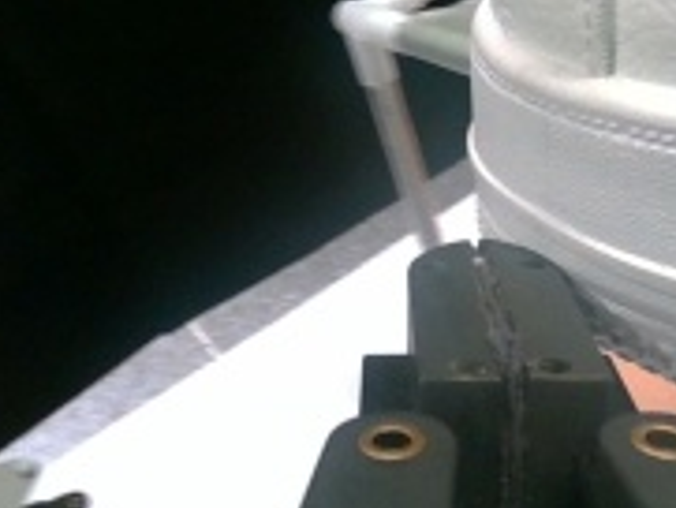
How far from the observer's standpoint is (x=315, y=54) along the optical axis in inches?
49.06

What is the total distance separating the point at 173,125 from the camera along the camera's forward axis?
1190mm

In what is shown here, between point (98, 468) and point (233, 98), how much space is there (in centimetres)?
86.0

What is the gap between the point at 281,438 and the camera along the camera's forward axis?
39.6 centimetres

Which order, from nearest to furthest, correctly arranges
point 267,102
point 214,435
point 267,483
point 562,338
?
point 562,338
point 267,483
point 214,435
point 267,102

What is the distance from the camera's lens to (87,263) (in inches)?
47.85

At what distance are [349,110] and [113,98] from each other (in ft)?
1.219

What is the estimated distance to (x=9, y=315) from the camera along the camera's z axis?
3.866 feet

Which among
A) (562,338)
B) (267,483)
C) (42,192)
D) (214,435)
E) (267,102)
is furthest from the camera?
(267,102)

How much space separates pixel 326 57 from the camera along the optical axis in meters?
1.256

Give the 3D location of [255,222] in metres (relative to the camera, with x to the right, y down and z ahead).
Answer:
(-0.130, -0.051, 1.335)

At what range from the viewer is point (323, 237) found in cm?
142.2

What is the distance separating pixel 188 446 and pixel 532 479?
1.170 feet

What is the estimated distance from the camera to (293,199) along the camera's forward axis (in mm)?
1350

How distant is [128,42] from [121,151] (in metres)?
0.151

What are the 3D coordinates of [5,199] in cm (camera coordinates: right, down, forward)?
(-43.6, -7.1, 111.1)

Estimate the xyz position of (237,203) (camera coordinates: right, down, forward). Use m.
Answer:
(-0.156, -0.079, 1.300)

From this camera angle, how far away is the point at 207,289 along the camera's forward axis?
1.353 m

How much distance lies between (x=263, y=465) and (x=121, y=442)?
9.2cm

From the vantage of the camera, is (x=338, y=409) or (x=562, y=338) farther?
(x=338, y=409)

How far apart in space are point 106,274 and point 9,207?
0.583 ft

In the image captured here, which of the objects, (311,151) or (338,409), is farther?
(311,151)

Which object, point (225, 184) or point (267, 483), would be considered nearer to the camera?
point (267, 483)
